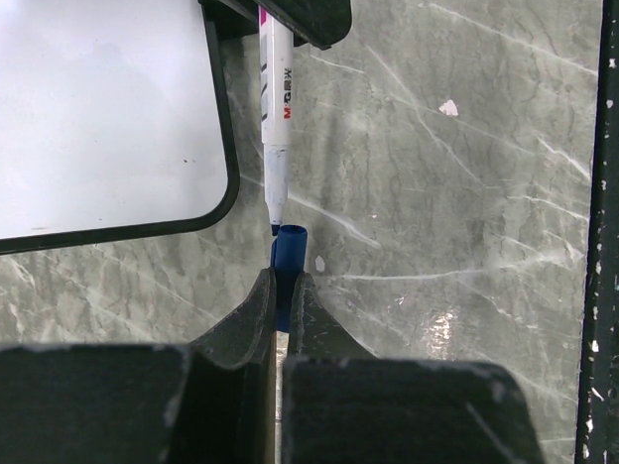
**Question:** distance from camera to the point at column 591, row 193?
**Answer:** Maybe 19.4cm.

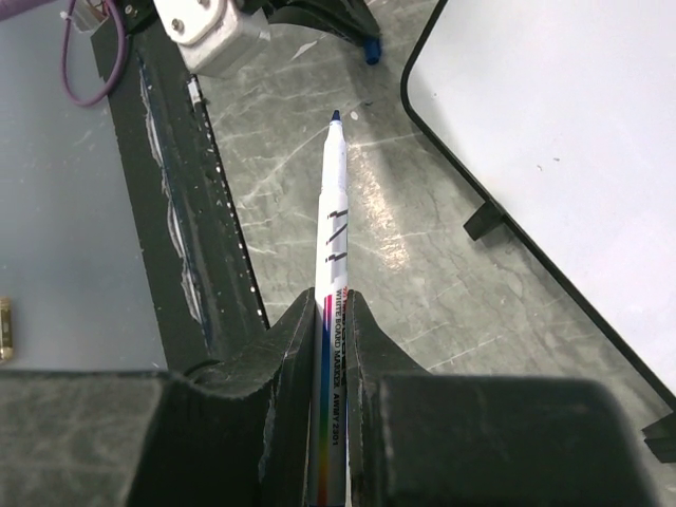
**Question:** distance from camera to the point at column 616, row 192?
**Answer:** Maybe 20.2cm.

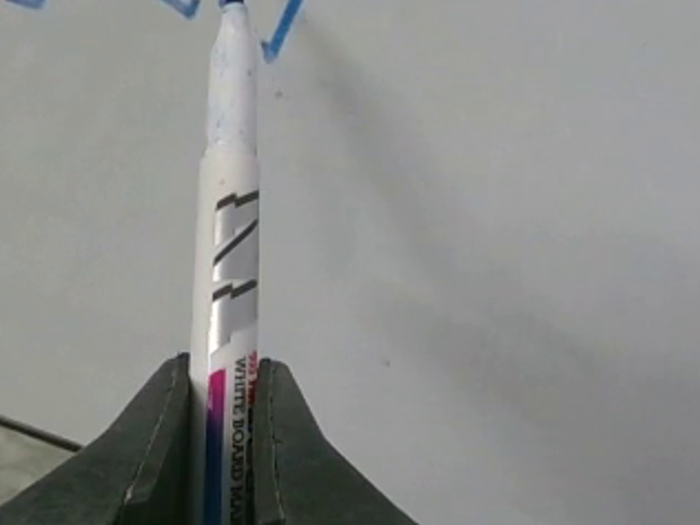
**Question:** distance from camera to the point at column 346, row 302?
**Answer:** Maybe 23.2cm.

